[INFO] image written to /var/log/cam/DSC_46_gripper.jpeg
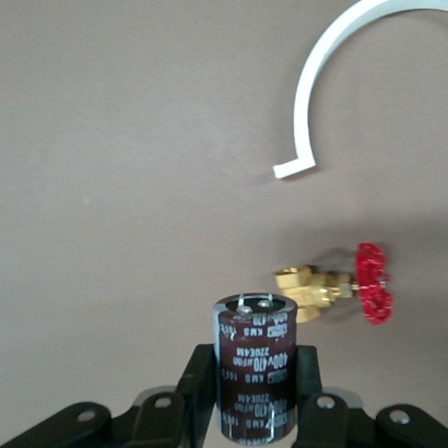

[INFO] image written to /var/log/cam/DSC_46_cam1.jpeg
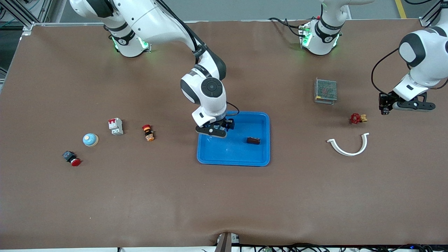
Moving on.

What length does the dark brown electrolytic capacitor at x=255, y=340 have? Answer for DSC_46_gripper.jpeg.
approx. 5.1 cm

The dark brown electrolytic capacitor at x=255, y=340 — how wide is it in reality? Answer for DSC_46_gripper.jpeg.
approx. 2.7 cm

